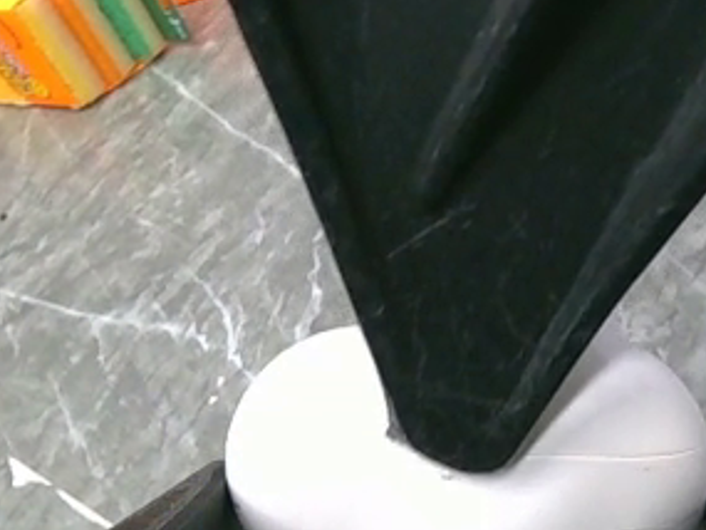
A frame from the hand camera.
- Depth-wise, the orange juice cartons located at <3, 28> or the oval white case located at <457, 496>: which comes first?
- the oval white case
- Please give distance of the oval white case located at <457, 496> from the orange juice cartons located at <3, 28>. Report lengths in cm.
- approx. 56.0 centimetres
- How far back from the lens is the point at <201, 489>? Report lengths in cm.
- approx. 13.4 centimetres
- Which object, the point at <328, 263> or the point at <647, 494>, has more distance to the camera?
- the point at <328, 263>
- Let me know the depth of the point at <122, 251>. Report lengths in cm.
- approx. 54.2 centimetres
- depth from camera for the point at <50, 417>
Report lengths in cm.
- approx. 47.3 centimetres
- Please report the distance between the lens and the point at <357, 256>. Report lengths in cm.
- approx. 10.7 centimetres
